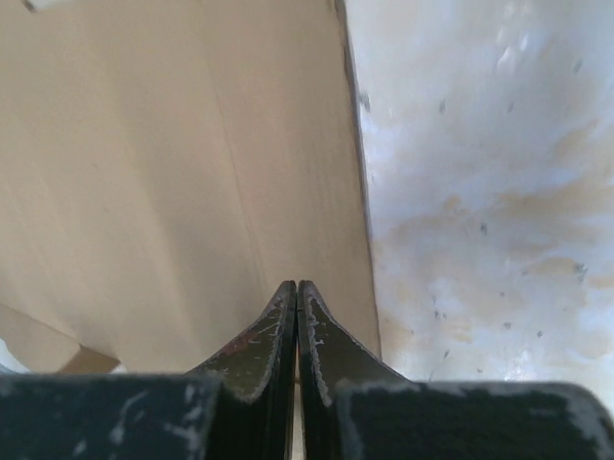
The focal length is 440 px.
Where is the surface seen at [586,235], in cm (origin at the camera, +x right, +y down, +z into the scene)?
(8.0, 0.1, 12.5)

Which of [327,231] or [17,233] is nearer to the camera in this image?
[327,231]

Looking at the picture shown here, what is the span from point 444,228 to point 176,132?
0.414 feet

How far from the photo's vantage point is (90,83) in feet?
0.725

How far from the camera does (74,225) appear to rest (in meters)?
0.305

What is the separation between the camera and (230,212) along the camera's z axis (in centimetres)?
20.6

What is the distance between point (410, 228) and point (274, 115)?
0.216 ft

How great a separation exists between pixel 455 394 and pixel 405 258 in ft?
0.438

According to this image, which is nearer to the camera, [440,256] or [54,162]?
[440,256]

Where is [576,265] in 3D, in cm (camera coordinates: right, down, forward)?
(8.0, 1.1, 13.1)

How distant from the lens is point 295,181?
17.6 cm

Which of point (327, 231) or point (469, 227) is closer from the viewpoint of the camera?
point (469, 227)

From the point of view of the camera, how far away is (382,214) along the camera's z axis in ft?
0.527

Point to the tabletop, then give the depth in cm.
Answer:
(613, 102), 10.9 cm

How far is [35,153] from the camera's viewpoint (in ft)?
0.947

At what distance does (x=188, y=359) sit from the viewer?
296 mm

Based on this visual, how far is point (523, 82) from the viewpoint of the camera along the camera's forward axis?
118 millimetres

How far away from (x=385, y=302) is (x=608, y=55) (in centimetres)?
11.0
